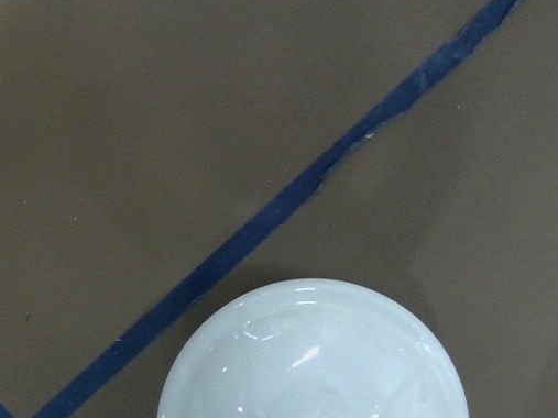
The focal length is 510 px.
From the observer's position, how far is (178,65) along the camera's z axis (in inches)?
7.58

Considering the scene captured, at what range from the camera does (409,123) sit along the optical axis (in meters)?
0.19

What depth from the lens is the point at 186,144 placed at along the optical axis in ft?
0.64

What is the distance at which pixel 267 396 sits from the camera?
17.3 cm

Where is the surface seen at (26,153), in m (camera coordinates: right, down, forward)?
(-0.098, -0.022, 0.199)

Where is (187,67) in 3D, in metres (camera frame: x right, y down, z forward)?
(-0.034, -0.053, 0.192)

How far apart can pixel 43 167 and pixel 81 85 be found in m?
0.04

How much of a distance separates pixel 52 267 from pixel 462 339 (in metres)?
0.16

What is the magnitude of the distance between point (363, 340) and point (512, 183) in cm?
8.0

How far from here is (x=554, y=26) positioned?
182 mm

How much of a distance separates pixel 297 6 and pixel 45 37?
0.10m

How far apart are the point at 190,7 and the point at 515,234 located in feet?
0.48

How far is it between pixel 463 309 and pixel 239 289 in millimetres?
86

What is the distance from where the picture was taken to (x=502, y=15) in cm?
18.3

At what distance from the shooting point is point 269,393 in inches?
6.82

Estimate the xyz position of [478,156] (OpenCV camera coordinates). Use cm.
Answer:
(7.3, -1.9, 18.8)

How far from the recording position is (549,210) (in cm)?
18.8

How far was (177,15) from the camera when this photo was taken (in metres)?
0.19
